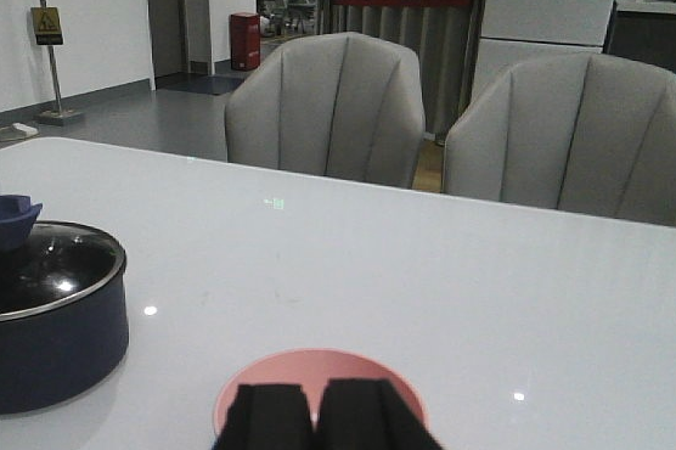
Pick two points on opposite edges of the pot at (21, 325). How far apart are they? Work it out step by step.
True size ≈ 16.5 cm
Edges: (21, 197), (21, 411)
Apparent size = 411 - 197 = 214 px
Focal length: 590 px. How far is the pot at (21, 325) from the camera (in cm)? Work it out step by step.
Depth = focal length * true size / apparent size = 590 * 16.5 / 214 = 45.5 cm
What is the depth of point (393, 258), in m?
0.70
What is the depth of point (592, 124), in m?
1.15
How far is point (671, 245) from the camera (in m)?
0.75
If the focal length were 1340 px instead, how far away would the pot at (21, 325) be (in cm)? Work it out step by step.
Depth = focal length * true size / apparent size = 1340 * 16.5 / 214 = 103.3 cm
